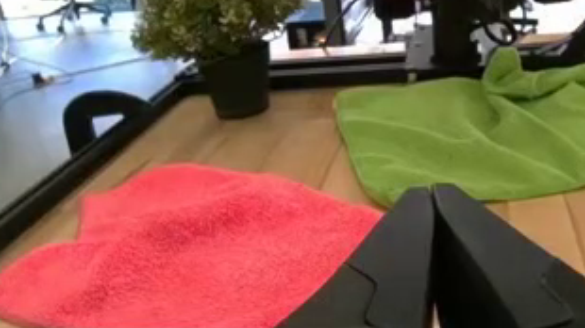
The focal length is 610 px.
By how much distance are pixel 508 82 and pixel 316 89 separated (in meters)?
0.247

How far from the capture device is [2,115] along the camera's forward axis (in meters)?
3.852

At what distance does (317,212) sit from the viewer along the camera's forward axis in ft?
1.590

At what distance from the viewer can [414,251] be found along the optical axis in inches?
3.05

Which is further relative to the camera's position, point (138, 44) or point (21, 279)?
point (138, 44)

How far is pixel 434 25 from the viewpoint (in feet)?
2.414

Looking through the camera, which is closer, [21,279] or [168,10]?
[21,279]

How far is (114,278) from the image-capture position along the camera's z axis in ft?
1.436

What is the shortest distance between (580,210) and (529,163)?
0.072m

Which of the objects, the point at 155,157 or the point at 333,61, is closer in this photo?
the point at 155,157

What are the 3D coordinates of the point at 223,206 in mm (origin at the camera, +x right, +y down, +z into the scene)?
(-51, 32, 486)

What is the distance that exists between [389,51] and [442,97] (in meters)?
0.176

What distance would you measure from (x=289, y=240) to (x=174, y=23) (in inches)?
11.80

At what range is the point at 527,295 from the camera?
0.065 m

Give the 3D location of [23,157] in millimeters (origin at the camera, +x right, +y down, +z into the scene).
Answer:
(-1297, -42, 3171)

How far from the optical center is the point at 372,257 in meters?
0.076

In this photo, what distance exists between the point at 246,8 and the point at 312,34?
2.348 metres

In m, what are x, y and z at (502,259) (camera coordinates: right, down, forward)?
(0.026, 0.012, 0.073)

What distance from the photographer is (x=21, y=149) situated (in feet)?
10.687

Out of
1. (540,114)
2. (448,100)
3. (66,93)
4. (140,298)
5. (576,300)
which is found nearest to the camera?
(576,300)

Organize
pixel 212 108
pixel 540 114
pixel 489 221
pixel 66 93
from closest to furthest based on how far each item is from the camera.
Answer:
pixel 489 221 → pixel 540 114 → pixel 212 108 → pixel 66 93

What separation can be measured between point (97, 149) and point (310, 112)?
234mm

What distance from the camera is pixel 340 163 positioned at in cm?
57.9
